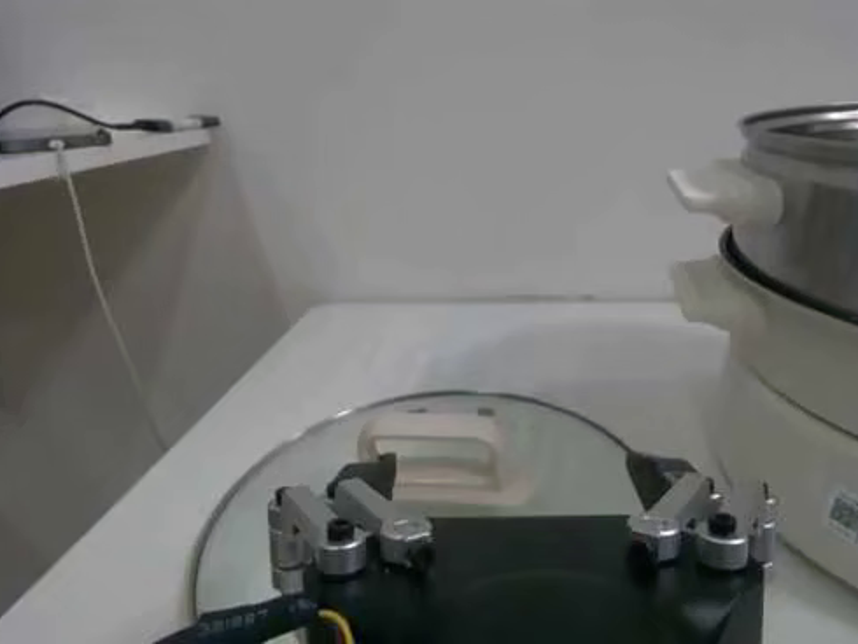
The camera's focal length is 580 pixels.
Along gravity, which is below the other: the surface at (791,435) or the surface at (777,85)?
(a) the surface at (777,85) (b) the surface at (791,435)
b
